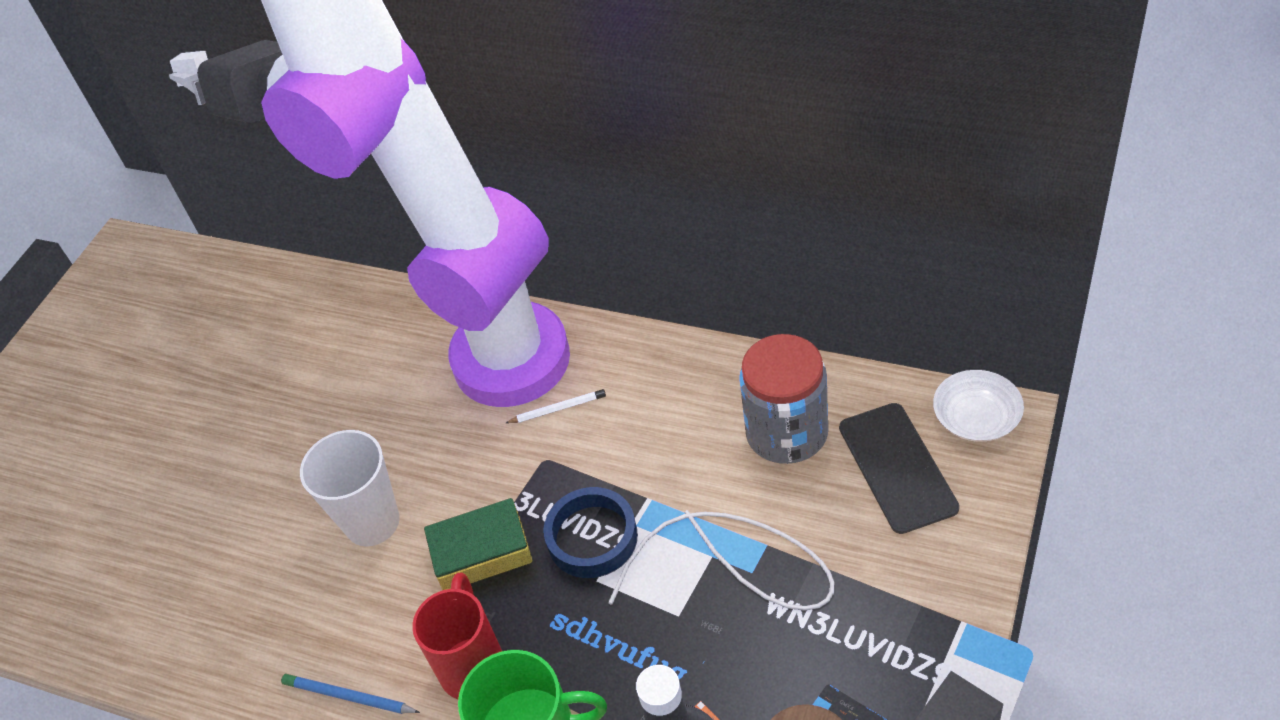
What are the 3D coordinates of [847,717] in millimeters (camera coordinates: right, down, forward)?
(189, 325, 1186)

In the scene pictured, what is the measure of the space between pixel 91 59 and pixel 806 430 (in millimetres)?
2259

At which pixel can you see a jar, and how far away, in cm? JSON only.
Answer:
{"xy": [784, 398], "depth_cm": 128.2}

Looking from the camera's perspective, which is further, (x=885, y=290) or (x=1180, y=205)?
(x=1180, y=205)

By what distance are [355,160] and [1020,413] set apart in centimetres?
71.0

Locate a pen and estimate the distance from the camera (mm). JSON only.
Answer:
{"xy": [347, 694], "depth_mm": 1255}

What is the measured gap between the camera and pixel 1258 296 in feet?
8.297

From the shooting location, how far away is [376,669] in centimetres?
128.0

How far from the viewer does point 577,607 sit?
129.4 cm

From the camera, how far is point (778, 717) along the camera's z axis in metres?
1.050

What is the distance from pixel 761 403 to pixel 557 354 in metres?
0.272

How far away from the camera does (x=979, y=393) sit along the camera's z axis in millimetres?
1389

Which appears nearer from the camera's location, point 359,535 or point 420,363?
point 359,535

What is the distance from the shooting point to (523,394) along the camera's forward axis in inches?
57.07

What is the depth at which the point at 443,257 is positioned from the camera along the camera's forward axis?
1.311 meters

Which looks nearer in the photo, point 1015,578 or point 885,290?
point 1015,578

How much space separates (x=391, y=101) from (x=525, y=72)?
299 millimetres

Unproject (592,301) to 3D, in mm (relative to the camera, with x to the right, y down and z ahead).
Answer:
(-64, -79, 1754)

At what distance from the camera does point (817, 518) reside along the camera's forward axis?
4.343ft
